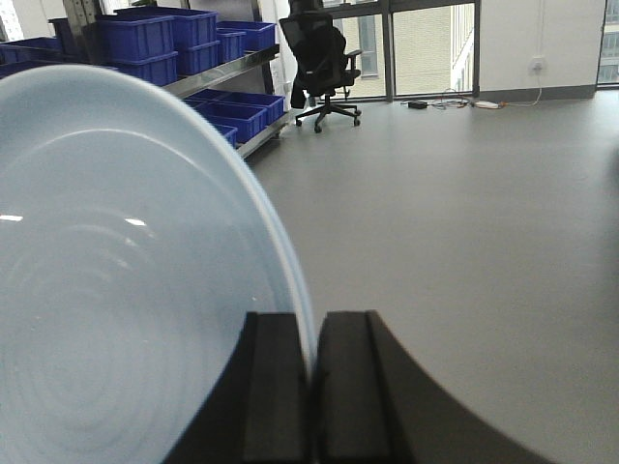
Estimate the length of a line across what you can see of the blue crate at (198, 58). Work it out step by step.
Physical size ≈ 12.9 cm
Endpoints: (195, 47), (201, 70)
Apparent size = √((201 − 195)² + (70 − 47)²) = 24 px
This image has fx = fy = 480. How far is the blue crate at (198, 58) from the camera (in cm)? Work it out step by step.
Distance from the camera = focal length × physical size / apparent size = 480 × 12.9 / 24 = 258.0 cm
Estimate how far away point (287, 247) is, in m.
0.143
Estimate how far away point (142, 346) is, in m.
0.190
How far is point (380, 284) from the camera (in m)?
1.861
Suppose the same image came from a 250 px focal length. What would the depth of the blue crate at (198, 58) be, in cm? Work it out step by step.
Distance from the camera = focal length × physical size / apparent size = 250 × 12.9 / 24 = 134.4 cm
